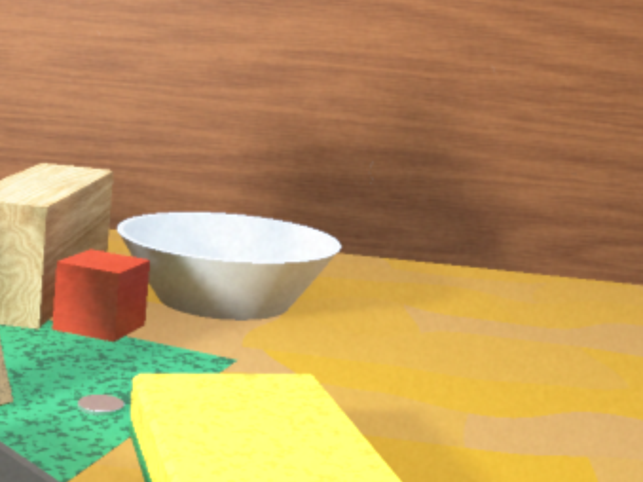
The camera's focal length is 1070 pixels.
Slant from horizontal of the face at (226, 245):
56 deg
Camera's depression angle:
12 deg
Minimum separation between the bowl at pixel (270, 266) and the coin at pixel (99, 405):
11.9 centimeters
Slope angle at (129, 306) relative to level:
90 deg
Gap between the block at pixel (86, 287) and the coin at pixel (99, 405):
7.7 centimeters
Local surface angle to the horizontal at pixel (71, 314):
90 deg
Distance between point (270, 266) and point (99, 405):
14.7 centimeters
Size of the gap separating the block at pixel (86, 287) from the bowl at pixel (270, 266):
0.9 centimeters
